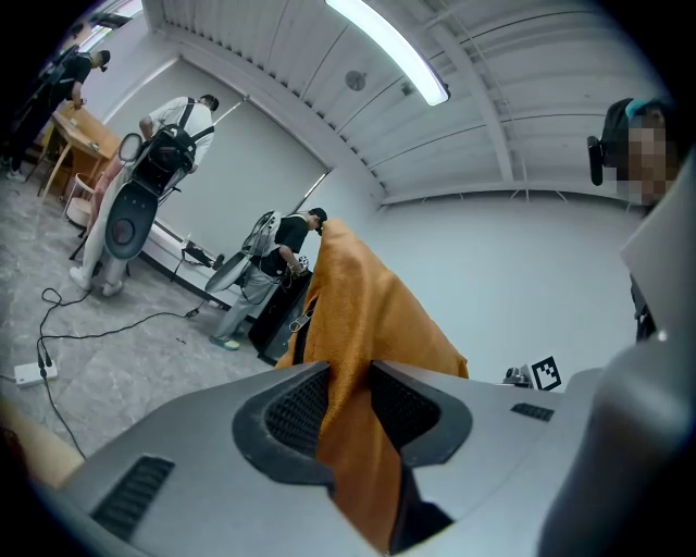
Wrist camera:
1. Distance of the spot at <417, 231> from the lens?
about 187.4 centimetres
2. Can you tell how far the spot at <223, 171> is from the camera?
about 157.3 centimetres
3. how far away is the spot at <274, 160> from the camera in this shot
about 185.1 centimetres
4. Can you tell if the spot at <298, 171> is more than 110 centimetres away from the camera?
yep
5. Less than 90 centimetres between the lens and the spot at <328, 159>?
nope
